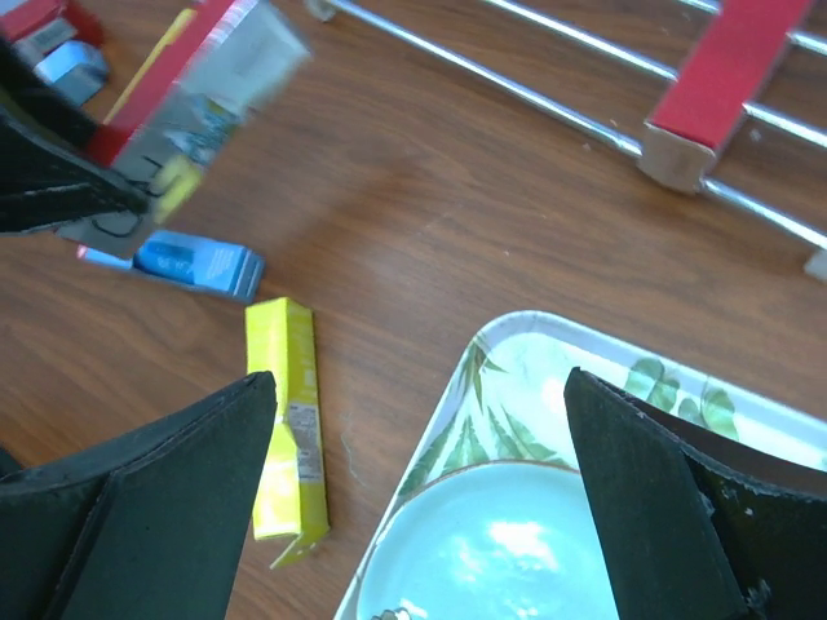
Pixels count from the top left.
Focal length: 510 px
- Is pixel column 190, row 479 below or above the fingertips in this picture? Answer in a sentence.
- In the picture, pixel column 190, row 479 is below the fingertips.
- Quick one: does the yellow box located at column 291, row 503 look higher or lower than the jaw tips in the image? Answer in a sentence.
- In the image, the yellow box located at column 291, row 503 appears lower than the jaw tips.
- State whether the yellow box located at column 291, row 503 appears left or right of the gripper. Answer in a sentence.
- To line up with the yellow box located at column 291, row 503, the gripper must shift left.
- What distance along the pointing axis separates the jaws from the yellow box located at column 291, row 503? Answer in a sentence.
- Moving straight along its axis, the tool tip reaches the level of the yellow box located at column 291, row 503 after 3.1 centimetres.
